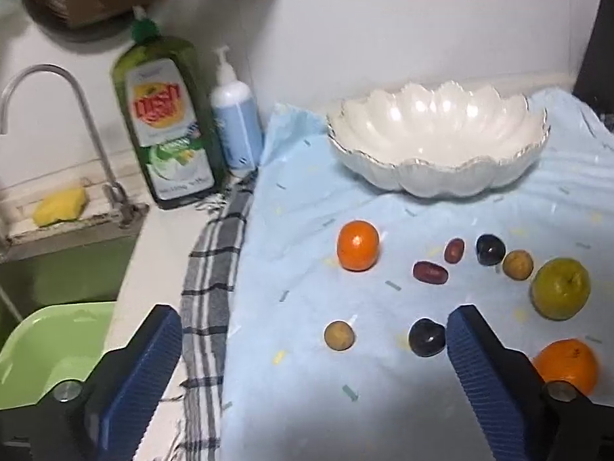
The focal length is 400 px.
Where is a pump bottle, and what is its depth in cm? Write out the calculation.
Location: (237, 116)
Opposite edges: (219, 48), (251, 171)
Size in pixels = √((251 - 219)² + (171 - 48)²) = 127 px
Actual size ≈ 17.7 cm
Depth = focal length × actual size / size in pixels = 400 × 17.7 / 127 = 55.7 cm
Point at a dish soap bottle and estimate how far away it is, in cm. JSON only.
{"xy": [168, 123], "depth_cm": 47.2}
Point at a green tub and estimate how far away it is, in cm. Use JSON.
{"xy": [56, 360], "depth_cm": 55.8}
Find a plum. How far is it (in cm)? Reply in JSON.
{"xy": [427, 337], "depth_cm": 26.9}
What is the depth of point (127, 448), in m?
0.068
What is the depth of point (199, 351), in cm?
30.4
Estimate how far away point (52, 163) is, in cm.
58.5
